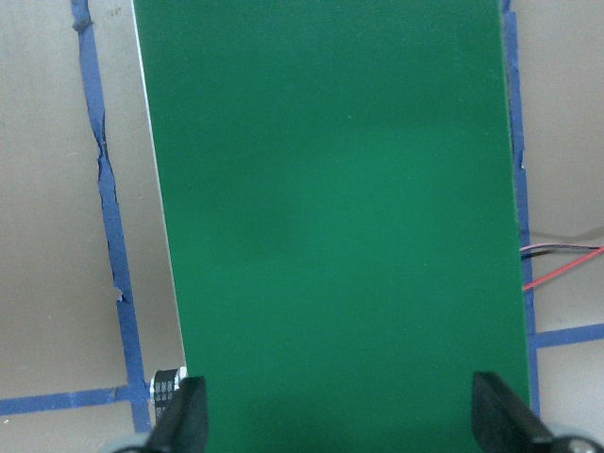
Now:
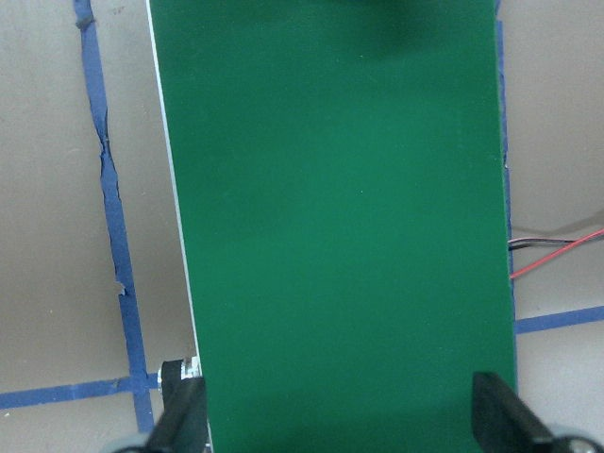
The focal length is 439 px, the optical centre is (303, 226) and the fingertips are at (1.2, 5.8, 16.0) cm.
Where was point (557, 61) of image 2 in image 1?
[576, 55]
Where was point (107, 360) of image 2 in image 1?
[105, 368]
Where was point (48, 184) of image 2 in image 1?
[47, 188]
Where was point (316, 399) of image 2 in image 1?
[317, 410]
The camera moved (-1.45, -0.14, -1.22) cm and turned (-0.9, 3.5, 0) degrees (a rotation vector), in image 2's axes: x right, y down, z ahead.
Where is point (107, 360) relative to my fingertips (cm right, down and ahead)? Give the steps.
In image 1: (105, 368)
Lens distortion: small
Without the rotation = (105, 368) rotated by (0.9, -3.5, 0) degrees = (73, 365)
Disparity in x = 73 - 107 = -34 px
Pixels from centre = 73 - 303 = -230 px
Depth = (focal length * move right - pixels from centre * move ahead) / disparity = (439 * (-1.45) - (-230) * (-1.22)) / (-34) = (-636.55 - 280.6) / (-34) = -917.15 / (-34) = 27.0 cm
Right of the camera = (x - centre x) * depth / focal length = (107 - 303) * 27.0 / 439 = -12.1 cm
Down from the camera = (y - centre y) * depth / focal length = (360 - 226) * 27.0 / 439 = 8.2 cm
From the fingertips = (right, down, depth) - fingertips = (-12.1, 8.2, 27.0) - (1.2, 5.8, 16.0) = (-13.3, 2.4, 11.0) cm
If I closed now, would that point be between the fingertips? no
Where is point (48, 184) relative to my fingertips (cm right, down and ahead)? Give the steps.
In image 1: (47, 188)
Lens distortion: small
Without the rotation = (47, 188) rotated by (0.9, -3.5, 0) degrees = (9, 179)
Disparity in x = 9 - 48 = -39 px
Pixels from centre = 9 - 303 = -294 px
Depth = (focal length * move right - pixels from centre * move ahead) / disparity = (439 * (-1.45) - (-294) * (-1.22)) / (-39) = (-636.55 - 358.68) / (-39) = -995.23 / (-39) = 25.5 cm
Right of the camera = (x - centre x) * depth / focal length = (48 - 303) * 25.5 / 439 = -14.8 cm
Down from the camera = (y - centre y) * depth / focal length = (184 - 226) * 25.5 / 439 = -2.4 cm
From the fingertips = (right, down, depth) - fingertips = (-14.8, -2.4, 25.5) - (1.2, 5.8, 16.0) = (-16.0, -8.2, 9.5) cm
If I closed now, would that point be between the fingertips? no
